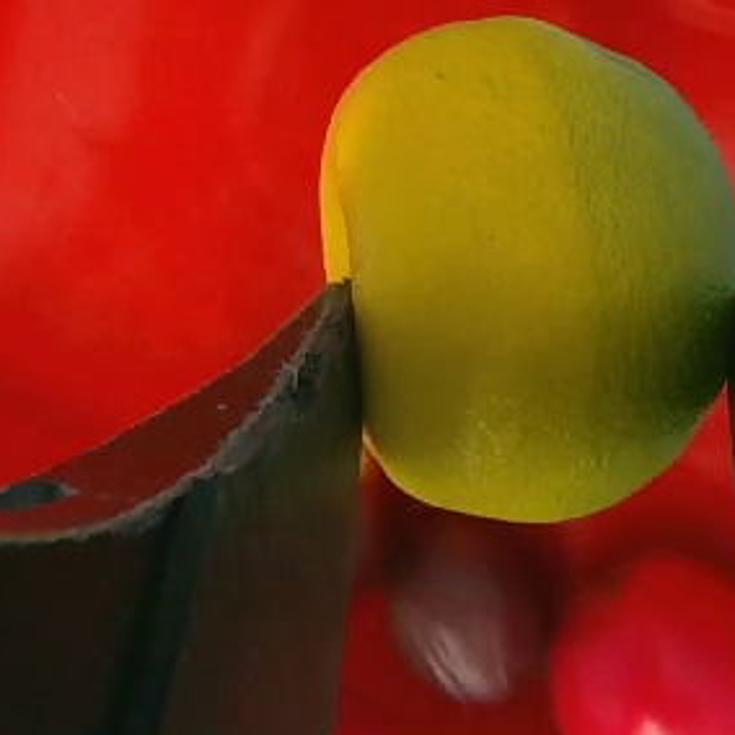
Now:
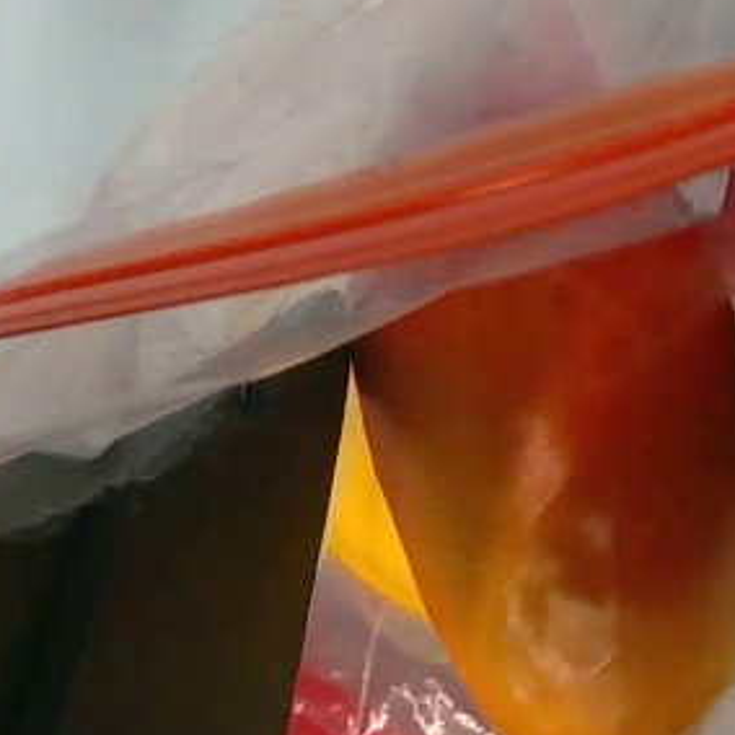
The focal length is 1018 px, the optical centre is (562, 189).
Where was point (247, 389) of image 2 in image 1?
on the gripper
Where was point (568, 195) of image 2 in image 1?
out of view
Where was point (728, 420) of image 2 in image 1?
moved
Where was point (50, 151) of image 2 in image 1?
out of view
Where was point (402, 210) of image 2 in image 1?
out of view
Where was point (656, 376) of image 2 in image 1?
moved
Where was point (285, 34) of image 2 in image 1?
out of view
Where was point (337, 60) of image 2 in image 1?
out of view
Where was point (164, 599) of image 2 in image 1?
on the gripper
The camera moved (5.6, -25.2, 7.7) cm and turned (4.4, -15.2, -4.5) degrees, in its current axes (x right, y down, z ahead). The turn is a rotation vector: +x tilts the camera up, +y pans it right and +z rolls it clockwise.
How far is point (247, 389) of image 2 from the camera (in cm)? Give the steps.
Same point in image 1: it moves with the camera, so can't triangulate
Estimated depth ≈ 10.3 cm
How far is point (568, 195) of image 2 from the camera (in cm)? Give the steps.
Same point in image 1: out of view, so can't triangulate
Estimated depth ≈ 13.4 cm
